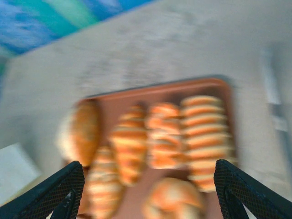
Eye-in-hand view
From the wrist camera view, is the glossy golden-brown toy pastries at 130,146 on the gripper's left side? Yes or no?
yes

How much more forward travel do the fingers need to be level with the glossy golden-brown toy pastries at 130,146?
180 mm

